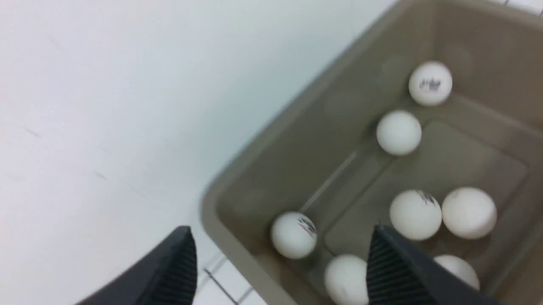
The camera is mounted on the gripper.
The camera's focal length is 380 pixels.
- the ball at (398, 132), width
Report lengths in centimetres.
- Close to 4.0 centimetres.
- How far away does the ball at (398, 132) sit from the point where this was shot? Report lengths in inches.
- Around 13.8 inches.
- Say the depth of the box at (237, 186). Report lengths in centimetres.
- 30.9 centimetres, roughly.
